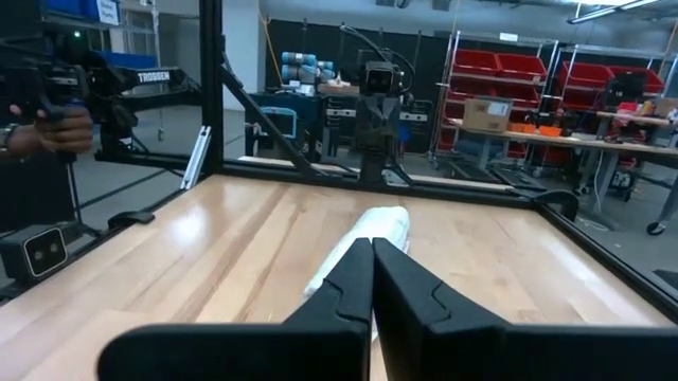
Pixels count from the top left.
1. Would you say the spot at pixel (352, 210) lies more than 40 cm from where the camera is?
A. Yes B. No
A
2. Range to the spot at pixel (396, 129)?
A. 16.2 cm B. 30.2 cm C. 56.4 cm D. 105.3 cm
C
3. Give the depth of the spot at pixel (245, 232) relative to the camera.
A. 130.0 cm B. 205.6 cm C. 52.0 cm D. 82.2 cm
C
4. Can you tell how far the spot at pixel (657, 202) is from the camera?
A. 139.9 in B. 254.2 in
A
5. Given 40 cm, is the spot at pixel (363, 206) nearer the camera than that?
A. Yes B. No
B
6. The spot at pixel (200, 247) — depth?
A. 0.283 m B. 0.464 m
B
